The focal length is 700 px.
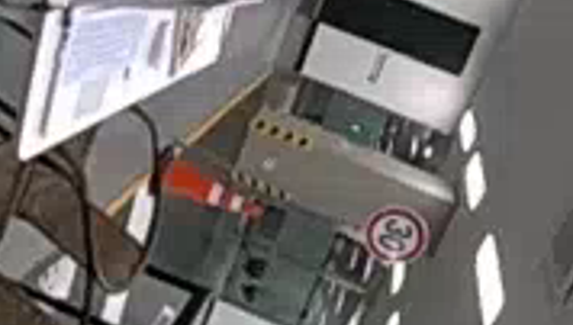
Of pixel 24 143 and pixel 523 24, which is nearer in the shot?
pixel 24 143

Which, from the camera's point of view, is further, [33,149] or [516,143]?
[516,143]

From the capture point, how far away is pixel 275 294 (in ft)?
35.75

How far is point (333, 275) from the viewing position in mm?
10722

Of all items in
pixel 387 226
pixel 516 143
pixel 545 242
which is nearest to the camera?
pixel 545 242

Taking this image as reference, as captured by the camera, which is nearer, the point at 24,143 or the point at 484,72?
the point at 24,143

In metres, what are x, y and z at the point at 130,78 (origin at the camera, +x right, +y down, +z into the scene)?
(-0.339, -0.181, 1.503)

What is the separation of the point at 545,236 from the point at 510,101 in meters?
2.79

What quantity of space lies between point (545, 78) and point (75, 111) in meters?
5.60

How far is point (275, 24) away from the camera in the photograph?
7383mm

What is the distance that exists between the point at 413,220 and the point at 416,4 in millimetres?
4480

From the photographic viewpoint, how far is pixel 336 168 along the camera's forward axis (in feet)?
25.93

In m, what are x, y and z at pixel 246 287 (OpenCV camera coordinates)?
(-0.645, 1.988, 10.953)

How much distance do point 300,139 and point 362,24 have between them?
2.13 metres

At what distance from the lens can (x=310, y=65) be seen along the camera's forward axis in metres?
9.43

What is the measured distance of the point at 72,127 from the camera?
4.245ft

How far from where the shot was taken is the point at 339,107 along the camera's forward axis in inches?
375.19

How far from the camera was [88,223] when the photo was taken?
193.0 cm

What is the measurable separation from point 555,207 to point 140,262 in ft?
10.66

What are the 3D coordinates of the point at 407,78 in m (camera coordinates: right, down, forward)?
(1.569, -1.093, 9.248)

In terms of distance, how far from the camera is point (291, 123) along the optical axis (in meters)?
8.13

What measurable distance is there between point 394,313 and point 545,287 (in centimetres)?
449.6

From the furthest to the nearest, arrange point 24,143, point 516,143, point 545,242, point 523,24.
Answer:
point 523,24 > point 516,143 > point 545,242 > point 24,143
